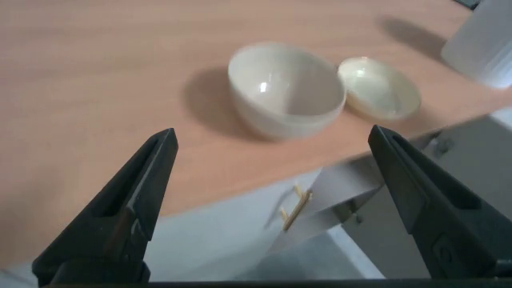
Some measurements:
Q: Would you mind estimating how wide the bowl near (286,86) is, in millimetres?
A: Looks like 131 millimetres.
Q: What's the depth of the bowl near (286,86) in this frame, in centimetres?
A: About 35.7 centimetres.
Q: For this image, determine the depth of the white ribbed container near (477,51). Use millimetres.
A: 510 millimetres.
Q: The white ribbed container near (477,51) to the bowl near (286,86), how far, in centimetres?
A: Roughly 43.6 centimetres in a straight line.
